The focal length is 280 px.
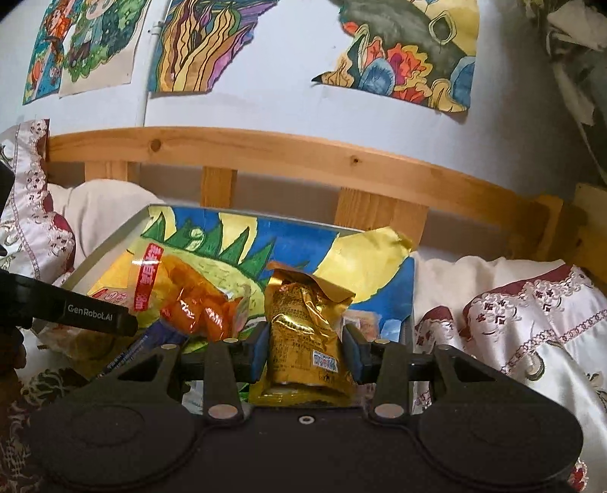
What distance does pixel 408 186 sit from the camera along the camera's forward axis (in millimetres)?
325

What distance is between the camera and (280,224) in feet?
1.094

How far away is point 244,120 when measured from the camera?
1.251ft

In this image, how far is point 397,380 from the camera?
0.226 ft

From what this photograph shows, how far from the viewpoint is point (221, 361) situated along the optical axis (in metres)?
0.079

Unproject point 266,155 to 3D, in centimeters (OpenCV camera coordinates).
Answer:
(-5.0, -13.3, 33.4)

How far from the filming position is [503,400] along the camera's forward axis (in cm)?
5.1

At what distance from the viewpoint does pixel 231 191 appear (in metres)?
0.362

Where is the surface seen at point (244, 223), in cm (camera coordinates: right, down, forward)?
(-7.7, -4.8, 34.0)

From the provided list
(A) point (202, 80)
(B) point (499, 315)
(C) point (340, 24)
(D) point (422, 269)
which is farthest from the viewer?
(A) point (202, 80)

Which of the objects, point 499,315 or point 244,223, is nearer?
point 499,315

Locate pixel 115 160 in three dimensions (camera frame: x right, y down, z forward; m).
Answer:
(-0.308, -0.163, 0.358)

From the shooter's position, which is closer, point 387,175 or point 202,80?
point 387,175

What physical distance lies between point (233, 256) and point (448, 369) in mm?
281

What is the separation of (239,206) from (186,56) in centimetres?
28.5

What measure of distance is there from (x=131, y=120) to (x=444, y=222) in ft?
1.769

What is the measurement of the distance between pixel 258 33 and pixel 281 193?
0.264 meters

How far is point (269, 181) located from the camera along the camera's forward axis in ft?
1.166

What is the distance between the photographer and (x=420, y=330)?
22.4 centimetres

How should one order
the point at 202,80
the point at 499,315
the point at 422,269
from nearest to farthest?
the point at 499,315, the point at 422,269, the point at 202,80

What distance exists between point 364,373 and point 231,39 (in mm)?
470

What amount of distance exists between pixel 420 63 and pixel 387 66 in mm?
52

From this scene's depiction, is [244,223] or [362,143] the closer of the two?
[244,223]
